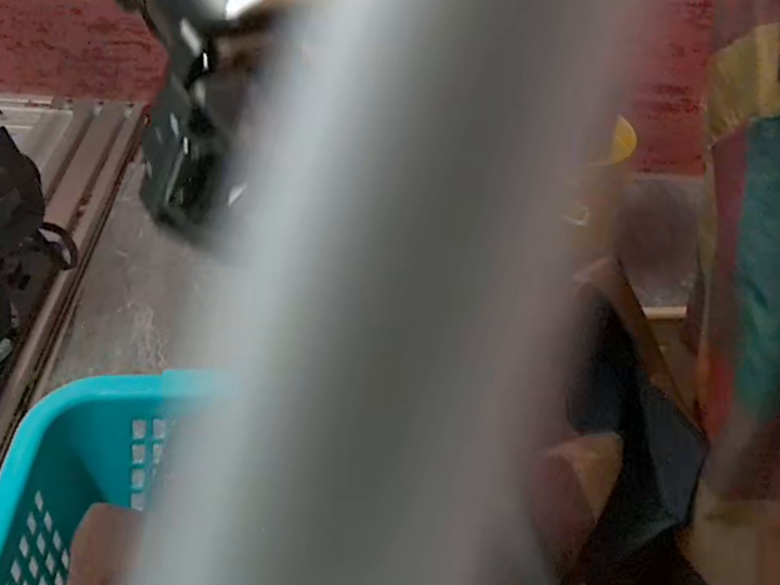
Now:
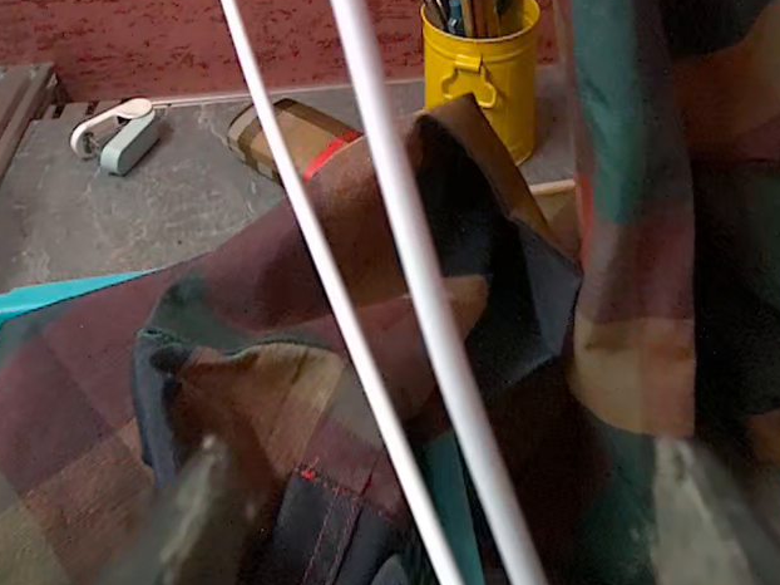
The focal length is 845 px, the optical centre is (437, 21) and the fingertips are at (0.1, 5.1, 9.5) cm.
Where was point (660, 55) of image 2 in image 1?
out of view
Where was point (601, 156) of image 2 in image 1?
[750, 348]
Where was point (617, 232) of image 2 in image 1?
[756, 422]
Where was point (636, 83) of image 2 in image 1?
out of view
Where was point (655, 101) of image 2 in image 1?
out of view
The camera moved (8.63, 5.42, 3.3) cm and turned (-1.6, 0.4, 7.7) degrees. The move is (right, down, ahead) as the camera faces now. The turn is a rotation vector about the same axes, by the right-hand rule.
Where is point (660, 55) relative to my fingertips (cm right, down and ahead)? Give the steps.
Same point in image 1: out of view, so can't triangulate
Estimated depth ≈ 34.5 cm
Right of the camera = (x − centre x) × depth / focal length = (660 − 437) × 34.5 / 845 = 9.1 cm
Down from the camera = (y − centre y) × depth / focal length = (55 − 21) × 34.5 / 845 = 1.4 cm
From the fingertips = (right, down, depth) − fingertips = (9.1, 1.4, 34.5) − (0.1, 5.1, 9.5) = (9.0, -3.7, 25.0) cm
Is that point where the fingertips would close? no
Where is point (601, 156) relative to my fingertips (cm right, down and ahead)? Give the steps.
Same point in image 1: (750, 348)
Lens distortion: small
Without the rotation = (750, 348) rotated by (1.6, -0.4, -7.7) degrees = (779, 277)
Shift in x = 779 − 601 = 178 px
Pixels from centre = 779 − 437 = 342 px
Depth = (focal length × move right − pixels from centre × move ahead) / shift = (845 × 8.63 − 342 × 3.3) / 178 = (7292.35 − 1128.6) / 178 = 6163.75 / 178 = 34.6 cm
Right of the camera ≈ 6.7 cm
Down from the camera ≈ 5.2 cm
From the fingertips = (right, down, depth) − fingertips = (6.7, 5.2, 34.6) − (0.1, 5.1, 9.5) = (6.6, 0.1, 25.1) cm
Is that point where the fingertips would close? no
